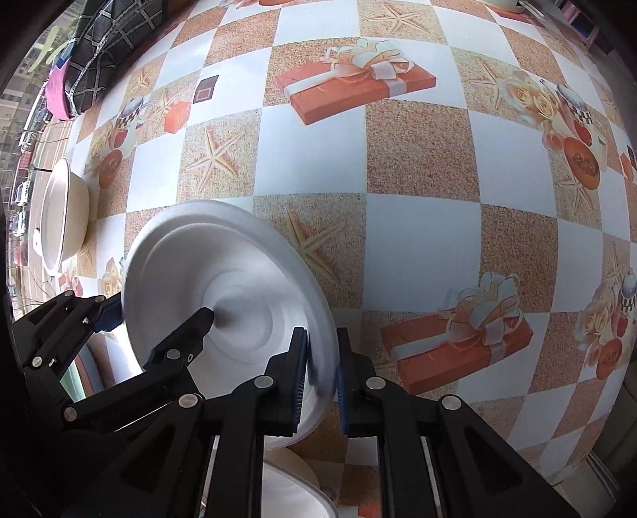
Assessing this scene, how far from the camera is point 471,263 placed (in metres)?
0.117

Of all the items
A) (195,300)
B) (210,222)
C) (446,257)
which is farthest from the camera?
(195,300)

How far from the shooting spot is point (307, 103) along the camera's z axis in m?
0.125

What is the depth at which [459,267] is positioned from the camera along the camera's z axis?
0.389 ft

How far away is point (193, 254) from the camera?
12.4 centimetres

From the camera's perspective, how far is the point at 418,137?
0.380ft

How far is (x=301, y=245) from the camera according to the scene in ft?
0.439

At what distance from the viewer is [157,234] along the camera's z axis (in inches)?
4.10

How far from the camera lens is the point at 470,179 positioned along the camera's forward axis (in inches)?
4.42

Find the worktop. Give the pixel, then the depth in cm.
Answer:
(418, 247), 12.2 cm

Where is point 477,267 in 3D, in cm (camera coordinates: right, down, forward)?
(8.7, -0.2, 11.6)

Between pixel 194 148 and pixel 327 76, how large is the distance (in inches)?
4.08

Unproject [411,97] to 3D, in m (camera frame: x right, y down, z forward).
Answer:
(0.055, -0.105, 0.113)

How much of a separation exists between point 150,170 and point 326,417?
228mm

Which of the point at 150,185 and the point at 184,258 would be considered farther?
the point at 150,185

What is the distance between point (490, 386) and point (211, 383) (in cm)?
18.5

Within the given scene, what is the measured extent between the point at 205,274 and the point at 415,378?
14.0cm
